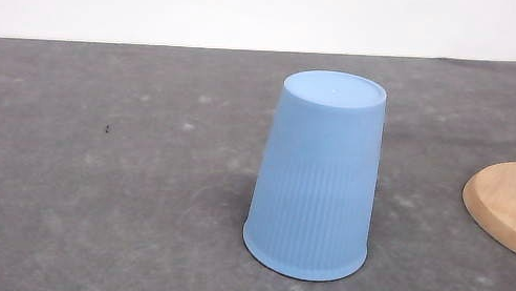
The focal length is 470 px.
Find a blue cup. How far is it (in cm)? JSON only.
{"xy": [307, 222], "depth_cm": 28.1}
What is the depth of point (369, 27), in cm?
70.3
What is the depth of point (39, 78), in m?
0.56
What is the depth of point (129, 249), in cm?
31.1
